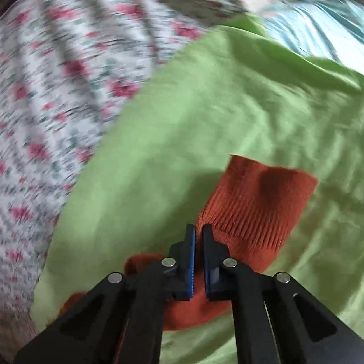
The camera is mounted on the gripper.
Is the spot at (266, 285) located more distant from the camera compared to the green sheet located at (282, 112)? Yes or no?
No
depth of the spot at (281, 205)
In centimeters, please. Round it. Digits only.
11
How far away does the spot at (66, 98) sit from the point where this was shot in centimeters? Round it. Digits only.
23
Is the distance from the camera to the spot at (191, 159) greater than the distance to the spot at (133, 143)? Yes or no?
No
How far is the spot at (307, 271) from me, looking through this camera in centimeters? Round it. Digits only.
10
